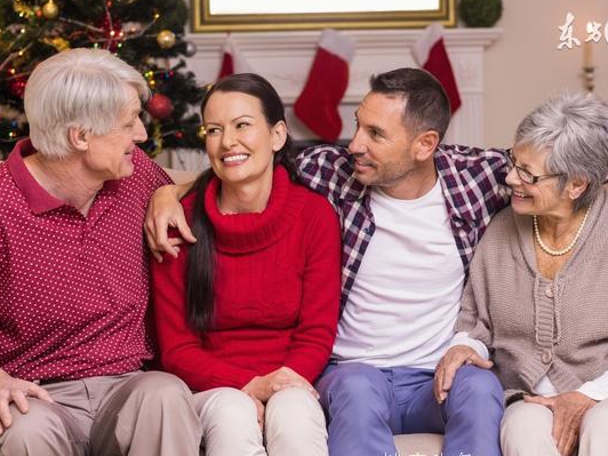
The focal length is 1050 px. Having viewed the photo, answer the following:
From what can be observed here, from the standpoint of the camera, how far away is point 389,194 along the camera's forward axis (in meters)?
2.44

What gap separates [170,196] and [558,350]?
92 cm

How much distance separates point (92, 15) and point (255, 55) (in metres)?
1.13

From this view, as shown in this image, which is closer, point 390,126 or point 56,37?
point 390,126

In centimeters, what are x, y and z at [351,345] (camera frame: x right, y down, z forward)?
(11, 27, 241)

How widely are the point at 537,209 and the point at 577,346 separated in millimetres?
305

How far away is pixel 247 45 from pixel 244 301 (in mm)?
2751

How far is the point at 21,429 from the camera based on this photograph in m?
1.91

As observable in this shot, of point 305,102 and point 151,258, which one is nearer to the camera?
point 151,258

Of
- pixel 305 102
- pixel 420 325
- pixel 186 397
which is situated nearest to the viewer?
pixel 186 397

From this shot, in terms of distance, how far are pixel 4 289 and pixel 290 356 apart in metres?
0.62

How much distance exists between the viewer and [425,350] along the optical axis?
7.84ft

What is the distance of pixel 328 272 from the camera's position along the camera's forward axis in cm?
234

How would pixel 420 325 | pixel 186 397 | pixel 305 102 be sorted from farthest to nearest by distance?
pixel 305 102 > pixel 420 325 > pixel 186 397

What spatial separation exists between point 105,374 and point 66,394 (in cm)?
9

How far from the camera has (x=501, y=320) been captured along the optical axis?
2.32 m

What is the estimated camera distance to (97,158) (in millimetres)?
2192

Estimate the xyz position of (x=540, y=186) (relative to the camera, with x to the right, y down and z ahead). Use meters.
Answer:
(0.50, -0.09, 2.23)

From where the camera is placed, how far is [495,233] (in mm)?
2387

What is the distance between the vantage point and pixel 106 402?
6.99 ft

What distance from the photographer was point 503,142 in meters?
5.04

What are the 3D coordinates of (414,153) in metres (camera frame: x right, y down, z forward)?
(0.25, -0.17, 2.40)

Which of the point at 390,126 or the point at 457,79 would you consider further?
the point at 457,79
